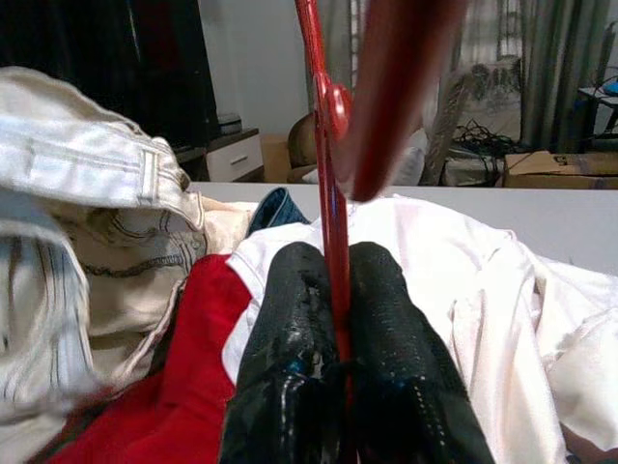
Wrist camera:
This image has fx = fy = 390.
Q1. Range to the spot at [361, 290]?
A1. around 0.075 metres

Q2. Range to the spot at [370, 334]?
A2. around 0.065 metres

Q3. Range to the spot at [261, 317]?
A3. around 0.070 metres

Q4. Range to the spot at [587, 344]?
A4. around 0.210 metres

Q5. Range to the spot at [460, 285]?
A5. around 0.244 metres

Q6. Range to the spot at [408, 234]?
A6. around 0.268 metres

